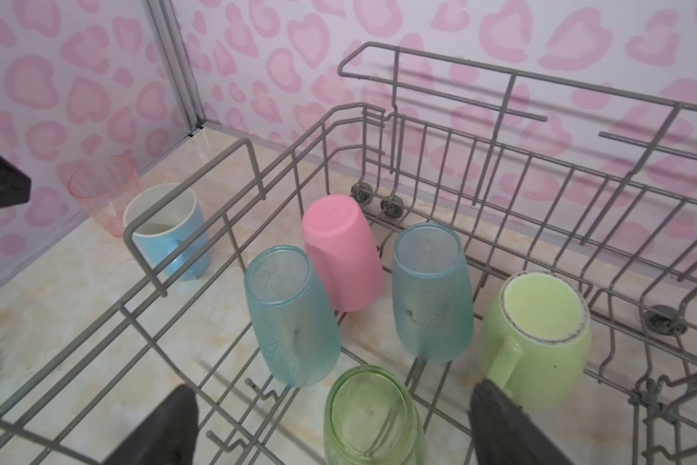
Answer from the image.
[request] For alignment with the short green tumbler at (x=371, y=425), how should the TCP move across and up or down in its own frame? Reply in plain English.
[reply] Lining the jaws up with the short green tumbler at (x=371, y=425) requires a translation of 30 millimetres right and 139 millimetres down.
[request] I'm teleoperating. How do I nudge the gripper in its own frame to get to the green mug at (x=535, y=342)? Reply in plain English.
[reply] The TCP reaches the green mug at (x=535, y=342) after a tool-frame translation of 150 millimetres right, 104 millimetres down and 116 millimetres forward.
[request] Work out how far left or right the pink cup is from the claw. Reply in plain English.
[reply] The left-right offset of the pink cup with respect to the end effector is 14 millimetres right.
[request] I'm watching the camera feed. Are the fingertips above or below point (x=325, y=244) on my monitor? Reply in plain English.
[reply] In the photo, the fingertips are below point (x=325, y=244).
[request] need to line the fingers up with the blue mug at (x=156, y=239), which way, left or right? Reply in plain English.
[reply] With the gripper as reference, the blue mug at (x=156, y=239) sits to the left.
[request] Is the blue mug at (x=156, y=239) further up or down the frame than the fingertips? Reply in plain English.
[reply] In the frame, the blue mug at (x=156, y=239) appears further up.
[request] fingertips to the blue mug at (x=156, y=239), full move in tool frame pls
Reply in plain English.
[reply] The TCP reaches the blue mug at (x=156, y=239) after a tool-frame translation of 189 millimetres left, 115 millimetres down and 267 millimetres forward.
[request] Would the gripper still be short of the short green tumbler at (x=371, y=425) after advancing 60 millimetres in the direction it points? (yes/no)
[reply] yes
